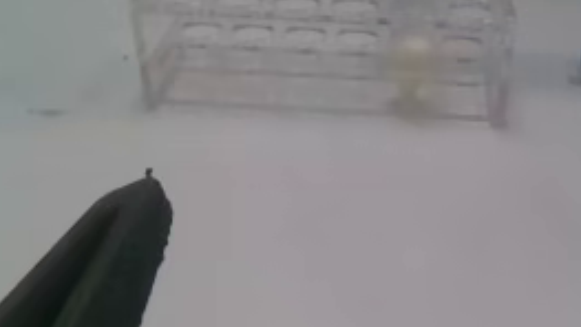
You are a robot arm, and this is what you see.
What distance separates the spot at pixel (164, 290) from the camera?
Answer:
0.349 m, roughly.
From where this photo was taken, how far away is the spot at pixel (204, 281)?
Answer:
The camera is 0.354 m from the spot at pixel (204, 281).
Relative to the camera, is the spot at pixel (93, 235) nearer than the spot at pixel (476, 164)? (yes/no)
Answer:
yes
